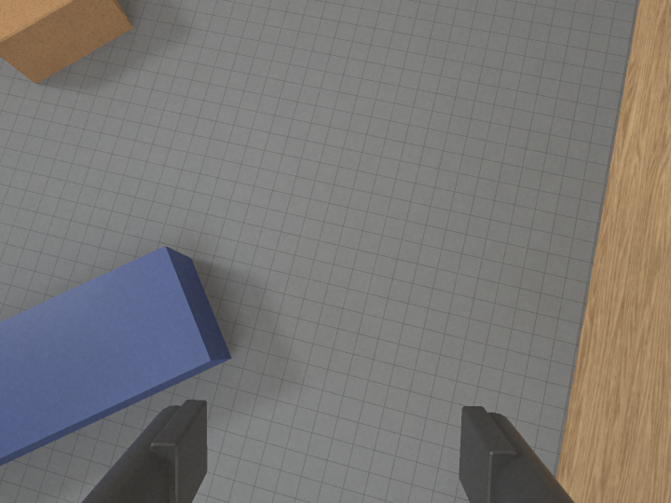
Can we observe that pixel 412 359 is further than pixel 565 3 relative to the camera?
No

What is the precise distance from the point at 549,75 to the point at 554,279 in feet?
0.35

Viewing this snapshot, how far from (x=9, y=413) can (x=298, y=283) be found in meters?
0.14

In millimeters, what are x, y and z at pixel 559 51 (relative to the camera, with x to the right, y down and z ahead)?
(118, -105, 268)

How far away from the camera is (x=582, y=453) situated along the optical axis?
1000mm

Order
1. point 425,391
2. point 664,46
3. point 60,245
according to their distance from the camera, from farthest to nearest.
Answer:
1. point 664,46
2. point 60,245
3. point 425,391

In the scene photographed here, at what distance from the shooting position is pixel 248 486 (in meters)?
0.24

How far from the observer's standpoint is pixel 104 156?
0.907ft

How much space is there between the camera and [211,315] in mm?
251

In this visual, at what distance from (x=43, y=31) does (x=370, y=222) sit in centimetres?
19.3

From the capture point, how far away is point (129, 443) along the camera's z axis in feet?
0.81

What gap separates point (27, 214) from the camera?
27.4cm

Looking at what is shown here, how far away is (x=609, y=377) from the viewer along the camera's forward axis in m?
1.02

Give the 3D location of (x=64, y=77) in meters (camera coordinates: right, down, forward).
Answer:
(-0.152, -0.098, 0.287)

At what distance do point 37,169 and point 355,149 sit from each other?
173mm

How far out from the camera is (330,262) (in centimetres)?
25.7

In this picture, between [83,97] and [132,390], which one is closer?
[132,390]
